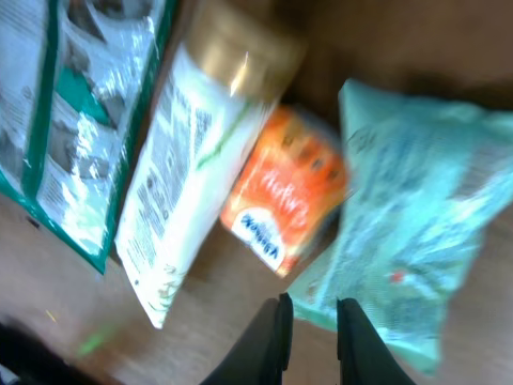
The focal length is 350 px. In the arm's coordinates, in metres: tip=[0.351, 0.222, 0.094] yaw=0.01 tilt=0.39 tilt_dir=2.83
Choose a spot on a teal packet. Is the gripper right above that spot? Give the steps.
Teal packet: pixel (445, 156)
Where the gripper would land: (354, 239)
Offset right in the image: about 0.031 m
Offset up in the image: about 0.036 m
Image right, in the arm's axes = (cos(yaw), sin(yaw)) = (cos(0.01), sin(0.01)) = (1.000, 0.010)
Image up, in the arm's axes = (-sin(yaw), cos(yaw)) = (-0.010, 1.000)
Move = offset right * image right + offset up * image up = 0.031 * (1.000, 0.010) + 0.036 * (-0.010, 1.000) = (0.031, 0.036) m
New position = tip + move = (0.351, 0.222) + (0.031, 0.036) = (0.382, 0.258) m
Distance to move = sqrt(0.031^2 + 0.036^2) = 0.048 m
Lined up (within 0.02 m)? 0.048 >= 0.02, so no
